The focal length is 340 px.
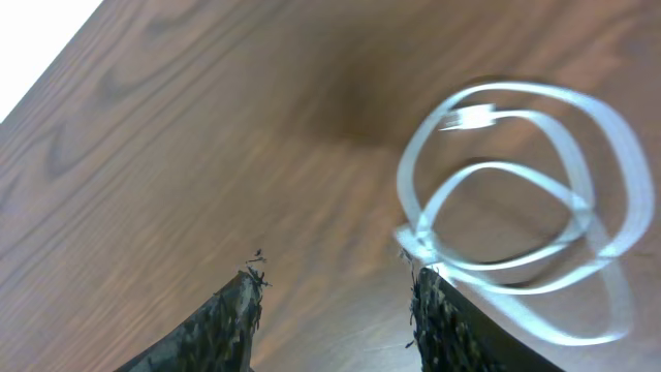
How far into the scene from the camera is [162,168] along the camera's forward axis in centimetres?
28.0

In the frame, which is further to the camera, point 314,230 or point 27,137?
point 27,137

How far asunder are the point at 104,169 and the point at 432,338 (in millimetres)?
314

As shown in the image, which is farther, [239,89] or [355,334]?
[239,89]

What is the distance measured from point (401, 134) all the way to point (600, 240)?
0.128 meters

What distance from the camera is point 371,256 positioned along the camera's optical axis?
0.729ft

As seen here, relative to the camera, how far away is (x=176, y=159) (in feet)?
0.907

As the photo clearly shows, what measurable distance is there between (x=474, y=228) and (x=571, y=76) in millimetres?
107

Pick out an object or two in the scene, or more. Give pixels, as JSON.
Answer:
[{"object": "white cable", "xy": [537, 91]}]

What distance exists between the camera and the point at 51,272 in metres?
0.306

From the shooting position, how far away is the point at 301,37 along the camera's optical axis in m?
0.253

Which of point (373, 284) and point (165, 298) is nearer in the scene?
point (373, 284)

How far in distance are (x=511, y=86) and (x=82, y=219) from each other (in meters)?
0.362

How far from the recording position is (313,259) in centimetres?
23.4

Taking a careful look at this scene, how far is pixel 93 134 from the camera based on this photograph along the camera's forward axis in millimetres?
306

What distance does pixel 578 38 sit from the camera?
0.650 ft

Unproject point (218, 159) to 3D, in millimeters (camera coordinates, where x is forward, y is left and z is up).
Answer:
(264, 86, 19)

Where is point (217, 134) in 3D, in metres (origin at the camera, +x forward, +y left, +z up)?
(0.267, 0.088, 0.039)
